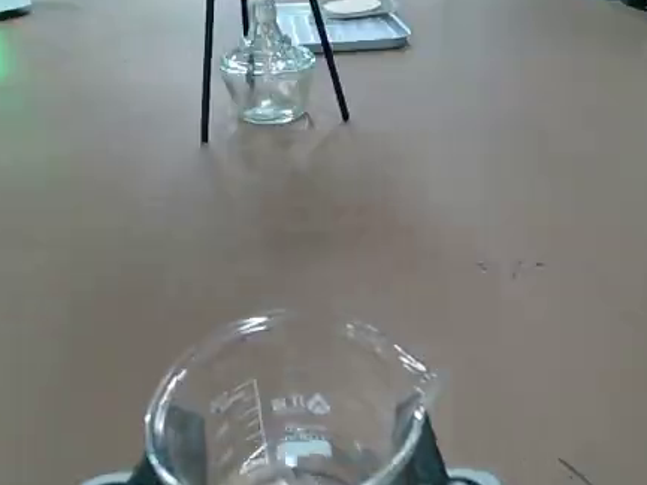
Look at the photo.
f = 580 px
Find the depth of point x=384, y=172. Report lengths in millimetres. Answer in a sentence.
Measured from the camera, point x=384, y=172 is 386 mm away.
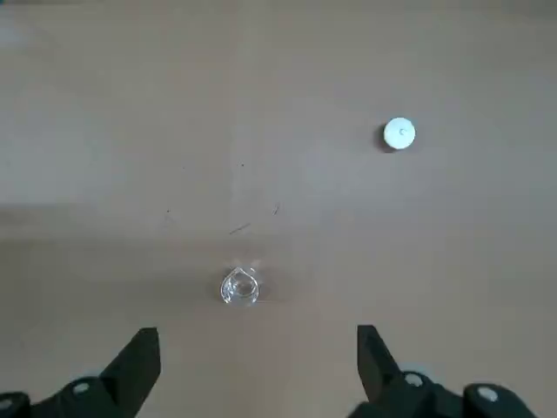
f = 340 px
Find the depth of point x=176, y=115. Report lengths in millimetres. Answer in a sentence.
Measured from the camera, point x=176, y=115 is 598 mm away.
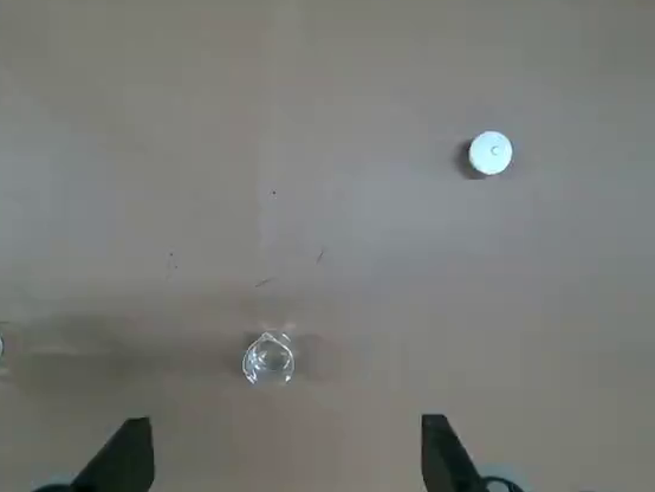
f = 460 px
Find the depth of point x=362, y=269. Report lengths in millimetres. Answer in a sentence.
Measured from the camera, point x=362, y=269 is 596 mm away.
